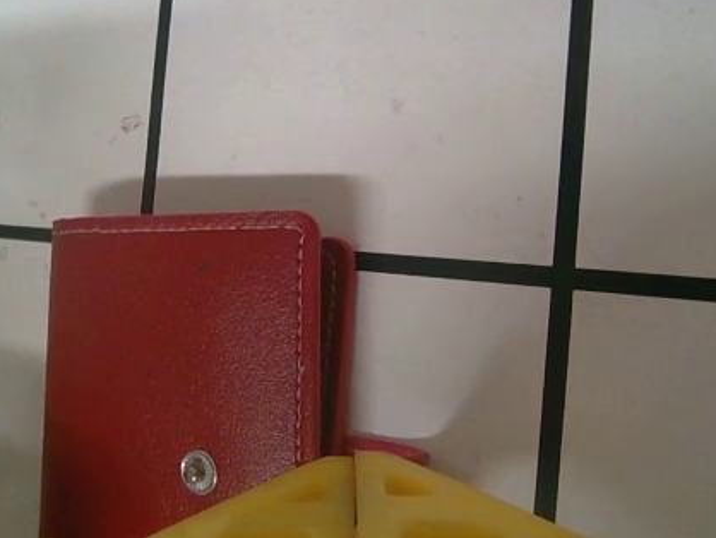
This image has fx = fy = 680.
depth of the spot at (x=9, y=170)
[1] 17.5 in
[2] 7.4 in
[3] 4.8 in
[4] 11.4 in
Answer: 2
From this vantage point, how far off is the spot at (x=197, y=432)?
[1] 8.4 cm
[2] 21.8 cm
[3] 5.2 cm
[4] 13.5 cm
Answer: 4
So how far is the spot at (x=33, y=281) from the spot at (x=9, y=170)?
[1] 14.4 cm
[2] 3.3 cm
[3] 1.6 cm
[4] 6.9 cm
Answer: 2
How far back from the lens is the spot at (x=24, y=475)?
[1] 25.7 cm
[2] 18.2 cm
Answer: 2
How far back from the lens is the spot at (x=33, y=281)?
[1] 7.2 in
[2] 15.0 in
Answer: 1
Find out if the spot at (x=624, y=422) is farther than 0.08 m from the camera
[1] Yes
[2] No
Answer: 1
